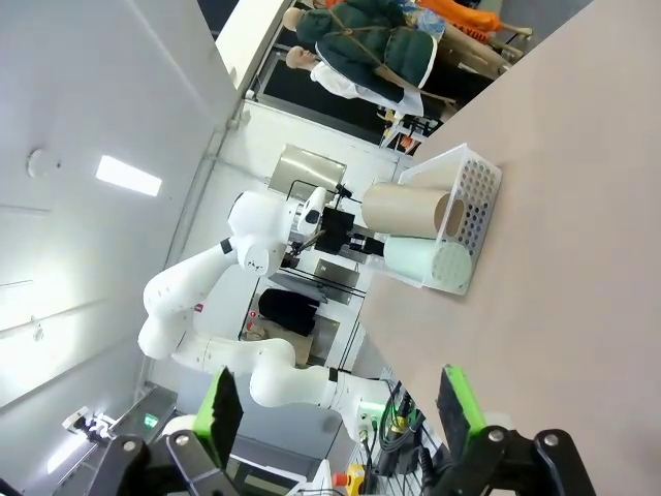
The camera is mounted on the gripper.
> Suppose the picture is shown in a mirror. Does the white basket seen at (x=460, y=173) then appear on the right?
no
> When the white basket seen at (x=460, y=173) is dragged toward the photo's centre, which side of it leads, right or left?
left
